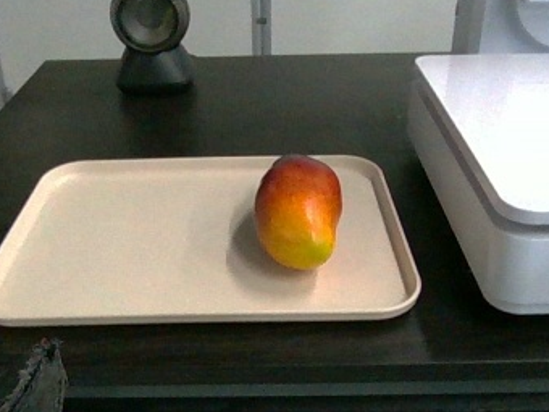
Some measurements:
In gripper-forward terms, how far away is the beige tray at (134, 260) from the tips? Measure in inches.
12.5in.
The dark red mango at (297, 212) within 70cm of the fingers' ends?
Yes.
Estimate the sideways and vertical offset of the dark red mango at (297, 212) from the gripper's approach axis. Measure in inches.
Right: 0.7in and down: 6.3in.
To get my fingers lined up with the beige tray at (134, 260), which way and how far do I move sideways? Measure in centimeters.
Left: 10.2cm.
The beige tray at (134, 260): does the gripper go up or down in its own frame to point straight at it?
Down.
